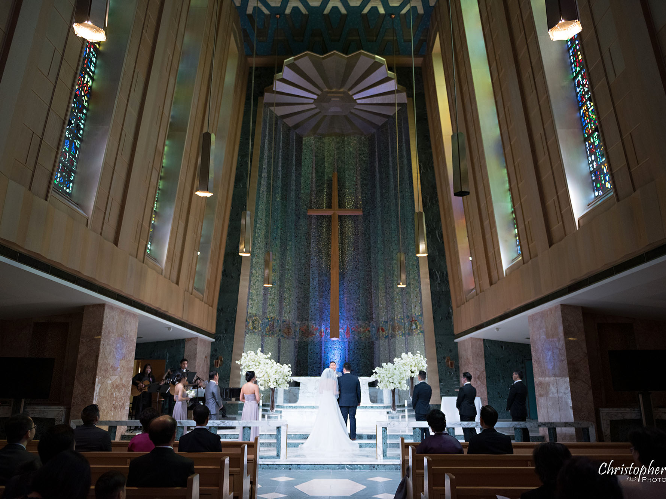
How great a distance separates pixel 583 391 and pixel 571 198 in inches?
106

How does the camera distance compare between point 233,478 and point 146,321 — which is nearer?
point 233,478

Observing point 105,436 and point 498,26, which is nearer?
point 105,436

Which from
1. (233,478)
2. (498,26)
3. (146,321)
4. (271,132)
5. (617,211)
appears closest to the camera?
(233,478)

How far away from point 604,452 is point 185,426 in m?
5.05

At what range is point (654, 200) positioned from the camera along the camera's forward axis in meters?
4.90

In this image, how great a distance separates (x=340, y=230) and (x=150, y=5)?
10.2 metres

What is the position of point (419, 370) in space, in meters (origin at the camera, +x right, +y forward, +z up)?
(1.83, 10.94, -2.56)

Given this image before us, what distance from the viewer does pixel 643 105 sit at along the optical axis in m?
4.74

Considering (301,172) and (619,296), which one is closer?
(619,296)

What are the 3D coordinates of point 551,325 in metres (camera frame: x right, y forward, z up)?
(3.30, 7.77, -1.15)

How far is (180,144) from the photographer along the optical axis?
9.66 metres

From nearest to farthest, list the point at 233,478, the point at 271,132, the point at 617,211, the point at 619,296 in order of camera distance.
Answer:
1. the point at 233,478
2. the point at 617,211
3. the point at 619,296
4. the point at 271,132

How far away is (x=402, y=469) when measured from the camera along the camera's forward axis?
4.91m

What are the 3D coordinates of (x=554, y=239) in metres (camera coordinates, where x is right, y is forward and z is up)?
(3.15, 7.31, 0.14)

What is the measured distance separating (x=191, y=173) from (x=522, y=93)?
20.6 ft

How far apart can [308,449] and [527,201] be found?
500 cm

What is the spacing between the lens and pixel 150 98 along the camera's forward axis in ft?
26.0

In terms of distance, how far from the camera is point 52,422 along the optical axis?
312 inches

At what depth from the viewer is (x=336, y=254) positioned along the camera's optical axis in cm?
1485

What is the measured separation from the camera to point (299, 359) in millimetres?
16005

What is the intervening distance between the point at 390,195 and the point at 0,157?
11791 millimetres

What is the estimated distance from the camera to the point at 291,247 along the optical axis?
16.3m
